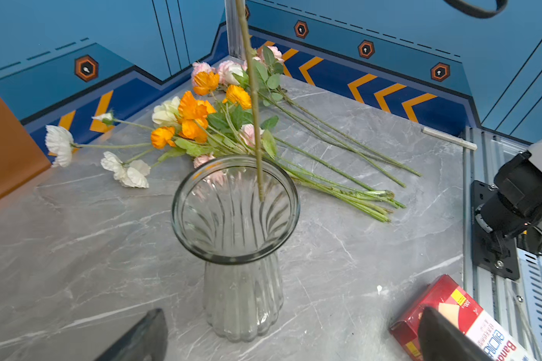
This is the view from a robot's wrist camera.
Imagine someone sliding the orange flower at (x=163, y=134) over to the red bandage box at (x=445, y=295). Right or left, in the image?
right
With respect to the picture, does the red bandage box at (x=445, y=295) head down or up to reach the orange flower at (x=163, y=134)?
up
